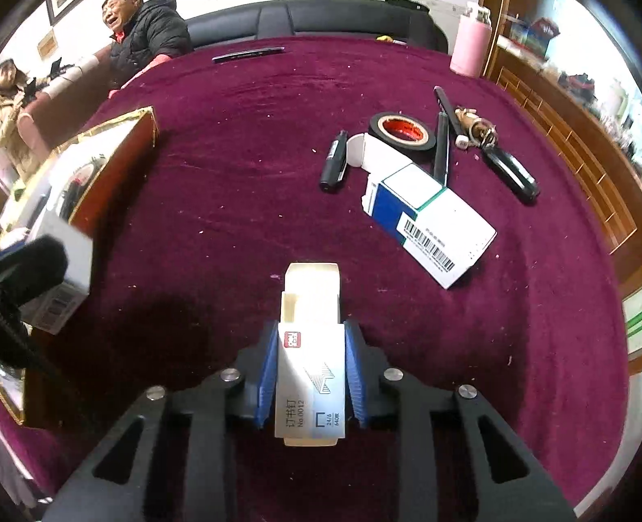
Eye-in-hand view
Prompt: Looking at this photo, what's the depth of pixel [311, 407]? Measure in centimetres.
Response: About 9.6 cm.

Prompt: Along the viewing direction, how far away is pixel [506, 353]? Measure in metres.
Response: About 0.116 m.

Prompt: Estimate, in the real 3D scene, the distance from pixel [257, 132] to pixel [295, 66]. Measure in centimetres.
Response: About 20.8 cm.

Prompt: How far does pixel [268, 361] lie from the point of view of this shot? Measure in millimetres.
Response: About 89 mm.

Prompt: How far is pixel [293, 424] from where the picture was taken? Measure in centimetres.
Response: About 9.3 cm.

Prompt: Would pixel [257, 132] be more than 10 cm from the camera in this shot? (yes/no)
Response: Yes.

